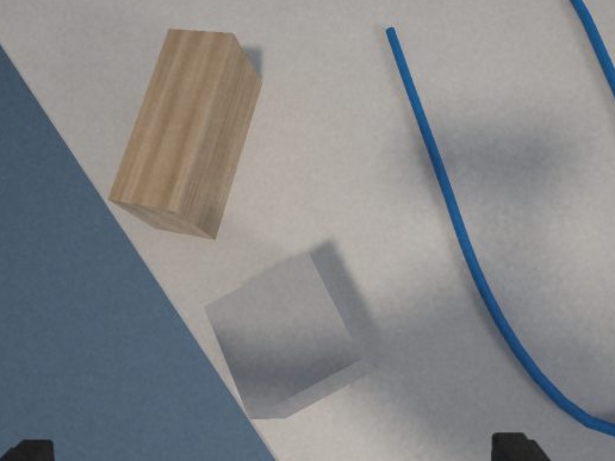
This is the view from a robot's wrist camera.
Report the depth value at the point at (418, 272). [centimetres] Format: JSON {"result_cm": 27.1}
How far away does the block at (289, 338) sit from the point where this was shot? [centimetres] Format: JSON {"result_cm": 22.5}
Does the camera see the point at (100, 245) at a greater distance than the point at (391, 332)? Format: JSON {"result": true}
Give an estimate of the distance between the block at (289, 338) and the point at (62, 450). [centimetres] Format: JSON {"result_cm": 127.8}
Quick one: how much further out is the point at (62, 450) than the point at (504, 11)? [centimetres] Format: JSON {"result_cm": 98.9}
